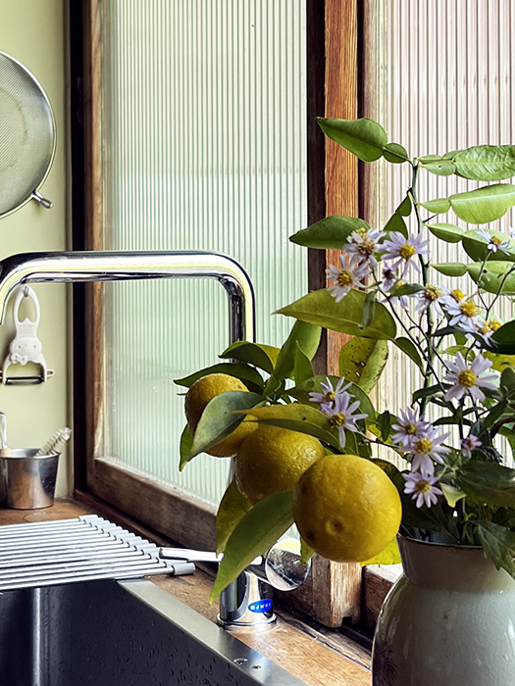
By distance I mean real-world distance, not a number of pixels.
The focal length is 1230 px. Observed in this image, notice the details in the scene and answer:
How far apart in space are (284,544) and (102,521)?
0.54 m

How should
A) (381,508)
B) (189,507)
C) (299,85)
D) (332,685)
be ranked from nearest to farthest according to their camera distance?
(381,508)
(332,685)
(299,85)
(189,507)

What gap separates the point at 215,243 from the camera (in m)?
1.59

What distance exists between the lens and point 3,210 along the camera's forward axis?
1950mm

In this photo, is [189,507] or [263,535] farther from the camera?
[189,507]

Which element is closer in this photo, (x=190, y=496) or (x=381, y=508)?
(x=381, y=508)

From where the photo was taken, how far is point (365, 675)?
114 centimetres

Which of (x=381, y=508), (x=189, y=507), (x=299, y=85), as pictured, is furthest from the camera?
(x=189, y=507)

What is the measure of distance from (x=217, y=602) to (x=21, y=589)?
23cm

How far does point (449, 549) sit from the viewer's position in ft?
2.36

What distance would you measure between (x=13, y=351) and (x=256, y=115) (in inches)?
27.7

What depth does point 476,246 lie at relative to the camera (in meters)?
0.74

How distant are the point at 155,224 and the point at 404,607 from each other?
1.12 m

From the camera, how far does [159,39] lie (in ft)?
5.70

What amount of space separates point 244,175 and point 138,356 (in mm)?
453

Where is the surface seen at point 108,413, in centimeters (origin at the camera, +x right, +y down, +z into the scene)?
(-24, 11, 198)

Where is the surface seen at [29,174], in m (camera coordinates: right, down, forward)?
(-0.37, -0.27, 1.96)

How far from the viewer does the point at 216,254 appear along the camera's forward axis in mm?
1265

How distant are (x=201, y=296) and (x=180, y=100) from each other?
279 mm

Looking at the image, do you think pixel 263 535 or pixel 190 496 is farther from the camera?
pixel 190 496

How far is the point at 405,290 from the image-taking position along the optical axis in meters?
0.71

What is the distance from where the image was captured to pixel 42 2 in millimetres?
1979

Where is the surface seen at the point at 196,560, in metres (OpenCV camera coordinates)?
(-0.07, 0.25, 1.46)
